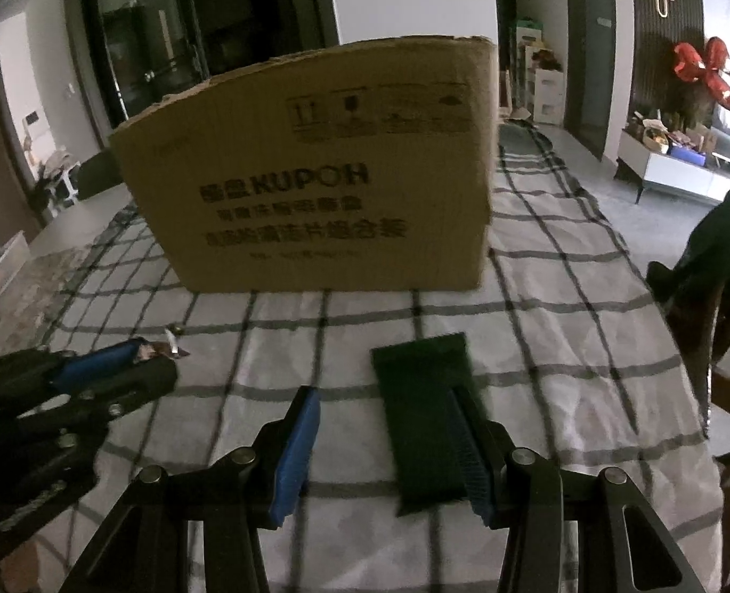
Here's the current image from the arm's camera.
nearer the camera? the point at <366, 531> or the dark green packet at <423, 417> The nearer one is the point at <366, 531>.
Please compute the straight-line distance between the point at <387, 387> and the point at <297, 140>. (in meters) Around 0.128 m.
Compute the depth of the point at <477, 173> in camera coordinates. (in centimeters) Roughly 14.1 cm.
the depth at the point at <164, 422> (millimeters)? The depth is 166 mm.
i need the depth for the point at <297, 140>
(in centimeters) Approximately 14.2 cm.
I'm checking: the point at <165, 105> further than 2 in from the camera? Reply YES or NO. YES
